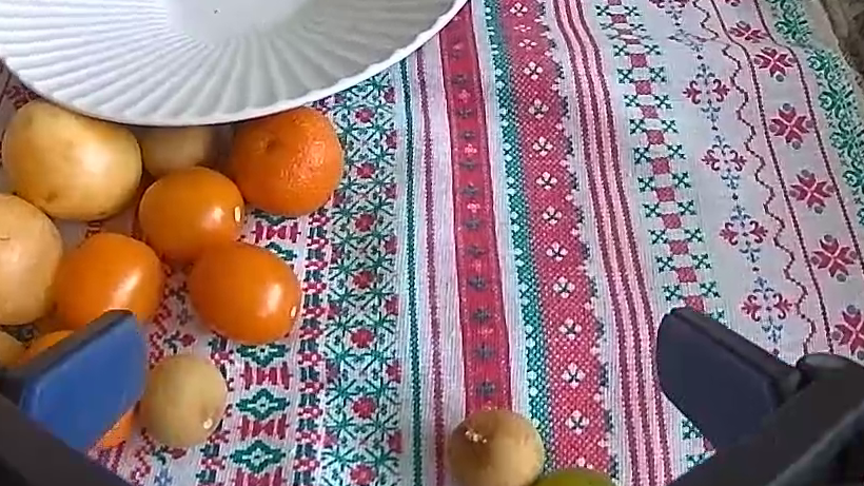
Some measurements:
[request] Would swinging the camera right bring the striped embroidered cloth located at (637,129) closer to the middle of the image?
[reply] yes
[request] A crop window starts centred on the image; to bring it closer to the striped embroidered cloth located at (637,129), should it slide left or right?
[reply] right
